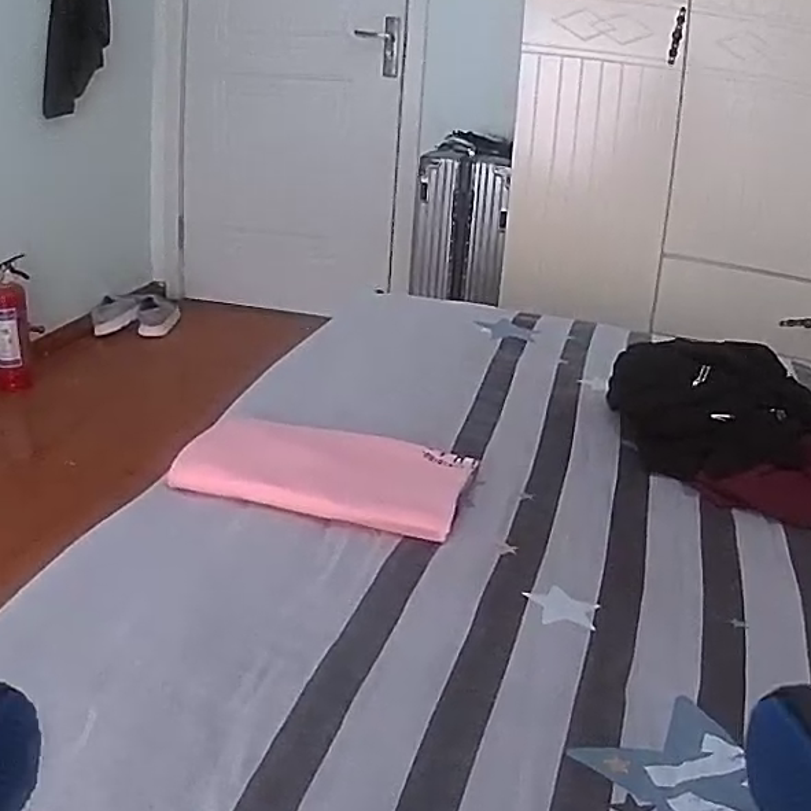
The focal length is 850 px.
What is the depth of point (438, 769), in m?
0.578
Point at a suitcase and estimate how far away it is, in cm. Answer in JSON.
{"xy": [463, 217], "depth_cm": 222.0}
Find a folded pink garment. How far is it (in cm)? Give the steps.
Pixel: (327, 476)
Endpoints: (190, 444), (457, 500)
Apparent span = √((457 - 190)² + (500 - 444)²) = 273 px
Actual span ≈ 30.4 cm
Distance from the camera = focal length · actual span / apparent span = 850 · 30.4 / 273 = 94.7 cm
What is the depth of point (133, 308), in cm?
275.2
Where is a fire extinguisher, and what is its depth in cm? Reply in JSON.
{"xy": [8, 328], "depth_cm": 216.4}
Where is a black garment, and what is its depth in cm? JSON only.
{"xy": [721, 389], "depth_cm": 99.7}
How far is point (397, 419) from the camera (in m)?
1.093
